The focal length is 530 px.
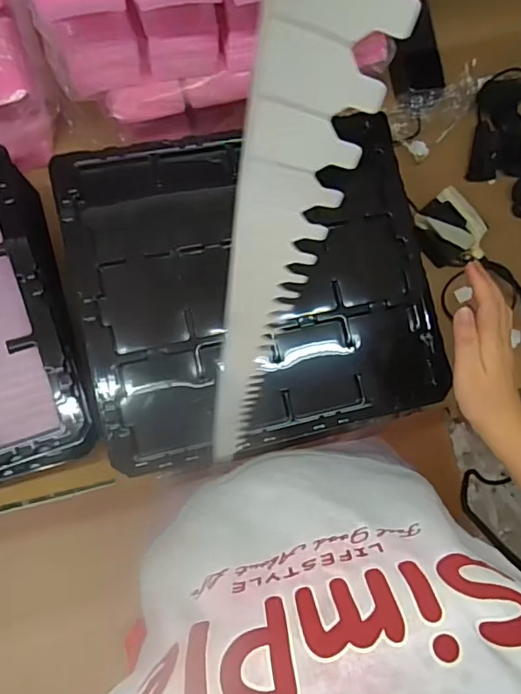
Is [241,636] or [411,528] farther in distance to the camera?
[411,528]

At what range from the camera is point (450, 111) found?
0.716m

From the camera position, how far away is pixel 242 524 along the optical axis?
0.407 m

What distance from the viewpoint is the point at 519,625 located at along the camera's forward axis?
23.8 cm

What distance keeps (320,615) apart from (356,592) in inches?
0.92

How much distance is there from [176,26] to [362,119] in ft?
0.700

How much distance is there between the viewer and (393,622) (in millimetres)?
252

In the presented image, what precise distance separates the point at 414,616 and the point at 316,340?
0.353 m

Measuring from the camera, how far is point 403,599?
0.262m

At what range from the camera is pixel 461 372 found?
45.7 centimetres

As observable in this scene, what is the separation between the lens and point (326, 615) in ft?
0.875

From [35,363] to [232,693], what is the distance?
0.430 m

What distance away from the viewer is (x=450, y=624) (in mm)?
242

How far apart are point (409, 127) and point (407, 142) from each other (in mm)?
20

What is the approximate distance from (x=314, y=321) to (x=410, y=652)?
1.238 ft

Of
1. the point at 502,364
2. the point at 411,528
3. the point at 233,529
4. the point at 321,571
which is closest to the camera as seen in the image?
the point at 321,571

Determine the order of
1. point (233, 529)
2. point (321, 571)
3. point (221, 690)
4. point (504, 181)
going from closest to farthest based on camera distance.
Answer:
point (221, 690) → point (321, 571) → point (233, 529) → point (504, 181)

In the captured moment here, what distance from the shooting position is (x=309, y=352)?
575 mm

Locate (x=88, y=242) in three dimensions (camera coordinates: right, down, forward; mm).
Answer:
(-178, -108, 563)

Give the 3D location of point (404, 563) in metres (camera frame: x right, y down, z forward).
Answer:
(0.081, 0.120, 0.289)

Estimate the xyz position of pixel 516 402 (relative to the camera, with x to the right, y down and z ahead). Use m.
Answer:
(0.225, 0.048, 0.453)

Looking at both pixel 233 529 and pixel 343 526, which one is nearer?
pixel 343 526

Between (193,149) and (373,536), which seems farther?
(193,149)
